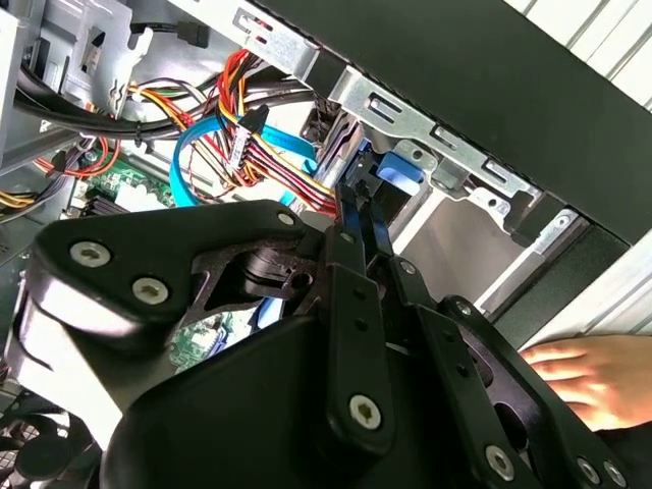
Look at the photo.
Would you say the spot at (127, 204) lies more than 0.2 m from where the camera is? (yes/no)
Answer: yes
